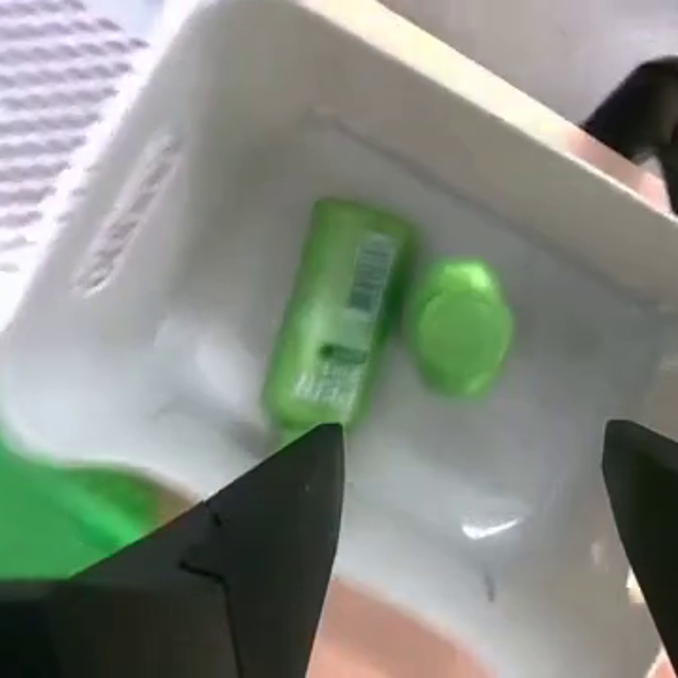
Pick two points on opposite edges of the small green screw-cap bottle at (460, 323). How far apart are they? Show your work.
Real span ≈ 3.6 cm
Endpoints: (460, 260), (460, 394)
Apparent span = 394 − 260 = 134 px
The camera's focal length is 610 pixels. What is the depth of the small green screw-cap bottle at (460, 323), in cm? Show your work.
Distance = focal length × real span ÷ apparent span = 610 × 3.6 ÷ 134 = 16.4 cm
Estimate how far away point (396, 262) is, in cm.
22.9
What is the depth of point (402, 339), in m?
0.237
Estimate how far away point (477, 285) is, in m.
0.158
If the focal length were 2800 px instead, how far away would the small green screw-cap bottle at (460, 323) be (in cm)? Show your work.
Distance = focal length × real span ÷ apparent span = 2800 × 3.6 ÷ 134 = 75.2 cm
